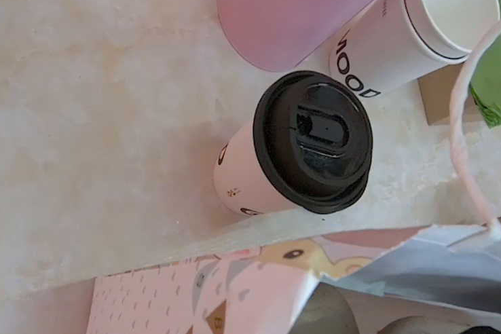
> Moving the cup horizontally to reach the black lid: right or left?
Left
> For moving the cup to the black lid, state the direction in the image: up or down.
Down
> Would a 2 inches gap between the fingers be wide enough for the black lid? (yes/no)
No
